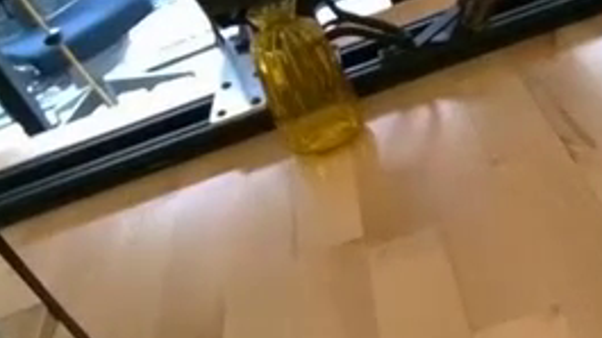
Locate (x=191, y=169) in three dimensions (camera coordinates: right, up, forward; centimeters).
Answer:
(-8.4, -0.2, 63.0)

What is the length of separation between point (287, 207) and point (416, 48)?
0.591 feet

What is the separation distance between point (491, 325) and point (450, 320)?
2.4 centimetres

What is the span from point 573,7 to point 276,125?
10.32 inches

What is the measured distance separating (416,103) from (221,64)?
0.22 m

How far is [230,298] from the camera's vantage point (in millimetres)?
467

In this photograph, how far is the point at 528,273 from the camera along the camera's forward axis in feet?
1.24

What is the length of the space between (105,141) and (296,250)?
27.7 centimetres

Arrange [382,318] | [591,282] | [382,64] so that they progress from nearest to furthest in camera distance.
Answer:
1. [591,282]
2. [382,318]
3. [382,64]

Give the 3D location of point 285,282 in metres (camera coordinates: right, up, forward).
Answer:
(-0.009, -0.070, 0.458)

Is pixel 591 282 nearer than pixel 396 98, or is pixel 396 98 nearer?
pixel 591 282

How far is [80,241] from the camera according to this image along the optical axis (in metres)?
0.60

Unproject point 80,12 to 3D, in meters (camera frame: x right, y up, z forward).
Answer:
(-0.734, 0.527, 2.833)

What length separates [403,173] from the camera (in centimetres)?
50.6

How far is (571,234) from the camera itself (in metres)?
0.39

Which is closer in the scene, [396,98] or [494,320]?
[494,320]

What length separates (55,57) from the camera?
8.143ft

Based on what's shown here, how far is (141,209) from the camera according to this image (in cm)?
60.3

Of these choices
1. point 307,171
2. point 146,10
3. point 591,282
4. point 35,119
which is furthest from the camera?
point 146,10

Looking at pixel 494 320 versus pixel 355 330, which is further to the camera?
pixel 355 330

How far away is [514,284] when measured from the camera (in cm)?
37.6

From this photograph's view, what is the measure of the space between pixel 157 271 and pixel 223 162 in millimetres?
125

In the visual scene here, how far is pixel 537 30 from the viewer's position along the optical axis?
1.954ft
